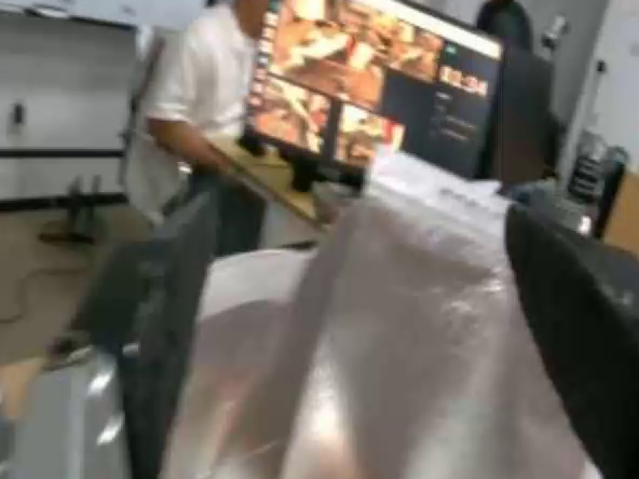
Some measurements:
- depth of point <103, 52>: 2.96 m.
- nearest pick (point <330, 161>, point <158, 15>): Point <330, 161>.
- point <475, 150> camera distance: 1.45 m.
